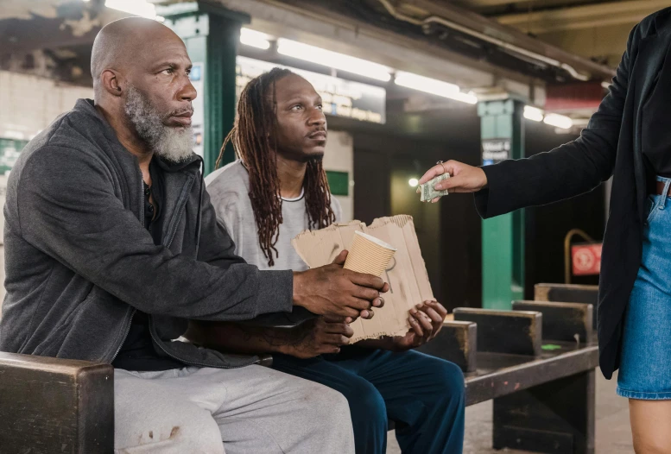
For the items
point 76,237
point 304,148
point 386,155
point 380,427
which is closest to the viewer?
point 76,237

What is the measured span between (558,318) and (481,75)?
5172 millimetres

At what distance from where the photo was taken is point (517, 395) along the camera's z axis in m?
4.30

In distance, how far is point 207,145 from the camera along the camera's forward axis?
5680mm

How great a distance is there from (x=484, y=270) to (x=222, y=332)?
8.66 m

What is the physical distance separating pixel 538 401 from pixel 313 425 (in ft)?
8.31

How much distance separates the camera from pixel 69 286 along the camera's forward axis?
1.92 meters

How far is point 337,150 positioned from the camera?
11000 mm

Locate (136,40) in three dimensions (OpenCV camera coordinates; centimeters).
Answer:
(-57, -53, 219)

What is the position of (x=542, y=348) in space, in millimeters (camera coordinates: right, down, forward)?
(1140, 667, 4188)

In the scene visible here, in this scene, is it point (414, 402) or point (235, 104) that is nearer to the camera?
point (414, 402)

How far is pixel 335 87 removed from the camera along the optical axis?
7.95 m

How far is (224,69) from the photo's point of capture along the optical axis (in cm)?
571

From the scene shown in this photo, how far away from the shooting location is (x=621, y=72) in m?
1.99

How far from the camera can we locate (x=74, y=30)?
18.9 feet

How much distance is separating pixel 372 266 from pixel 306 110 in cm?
125

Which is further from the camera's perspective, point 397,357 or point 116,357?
point 397,357

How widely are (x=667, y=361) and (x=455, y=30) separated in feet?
22.5

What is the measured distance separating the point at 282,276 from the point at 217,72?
4.01 metres

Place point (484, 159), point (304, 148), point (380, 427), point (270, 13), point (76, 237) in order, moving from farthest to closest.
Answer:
point (484, 159) → point (270, 13) → point (304, 148) → point (380, 427) → point (76, 237)

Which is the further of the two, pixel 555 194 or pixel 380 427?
pixel 380 427

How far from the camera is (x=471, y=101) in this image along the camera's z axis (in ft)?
34.2

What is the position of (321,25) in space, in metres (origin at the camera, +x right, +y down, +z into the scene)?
(-0.12, -1.70, 6.41)
